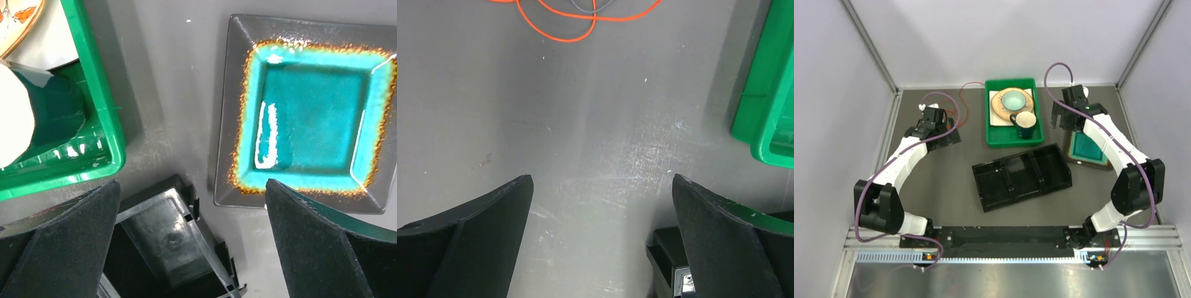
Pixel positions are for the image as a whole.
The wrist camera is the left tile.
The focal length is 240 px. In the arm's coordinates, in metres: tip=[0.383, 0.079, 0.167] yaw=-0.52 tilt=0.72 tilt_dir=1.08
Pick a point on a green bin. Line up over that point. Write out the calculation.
Green bin: at (94, 124)
Spot straight below the gripper: (197, 149)
Error right in the picture ≈ -0.124 m
Error up in the picture ≈ 0.030 m
Picture right, in the arm's axes = (cos(yaw), sin(yaw)) = (cos(-0.52), sin(-0.52)) = (0.868, -0.497)
Picture up, in the arm's axes = (-sin(yaw), cos(yaw)) = (0.497, 0.868)
Move = error right · picture right + error up · picture up = -0.124 · (0.868, -0.497) + 0.030 · (0.497, 0.868) = (-0.093, 0.088) m
Goal = tip + move = (0.383, 0.079) + (-0.093, 0.088) = (0.290, 0.167) m
Length of the move = √((-0.093)² + 0.088²) = 0.128 m
Lined up to begin with (within 0.02 m)? 0.128 ≥ 0.02, so no
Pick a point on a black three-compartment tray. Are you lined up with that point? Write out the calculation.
Black three-compartment tray: at (168, 236)
Spot straight below the gripper: (197, 149)
Error right in the picture ≈ -0.038 m
Error up in the picture ≈ -0.117 m
Picture right, in the arm's axes = (cos(yaw), sin(yaw)) = (cos(-0.52), sin(-0.52)) = (0.868, -0.497)
Picture up, in the arm's axes = (-sin(yaw), cos(yaw)) = (0.497, 0.868)
Move = error right · picture right + error up · picture up = -0.038 · (0.868, -0.497) + (-0.117) · (0.497, 0.868) = (-0.091, -0.083) m
Goal = tip + move = (0.383, 0.079) + (-0.091, -0.083) = (0.292, -0.004) m
Length of the move = √((-0.091)² + (-0.083)²) = 0.123 m
Lined up (within 0.02 m)? 0.123 ≥ 0.02, so no
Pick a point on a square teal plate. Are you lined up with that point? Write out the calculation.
Square teal plate: at (310, 112)
Spot straight below the gripper: (197, 149)
Error right in the picture ≈ 0.129 m
Error up in the picture ≈ 0.046 m
Picture right, in the arm's axes = (cos(yaw), sin(yaw)) = (cos(-0.52), sin(-0.52)) = (0.868, -0.497)
Picture up, in the arm's axes = (-sin(yaw), cos(yaw)) = (0.497, 0.868)
Move = error right · picture right + error up · picture up = 0.129 · (0.868, -0.497) + 0.046 · (0.497, 0.868) = (0.135, -0.024) m
Goal = tip + move = (0.383, 0.079) + (0.135, -0.024) = (0.518, 0.055) m
Length of the move = √(0.135² + (-0.024)²) = 0.137 m
Lined up (within 0.02 m)? 0.137 ≥ 0.02, so no
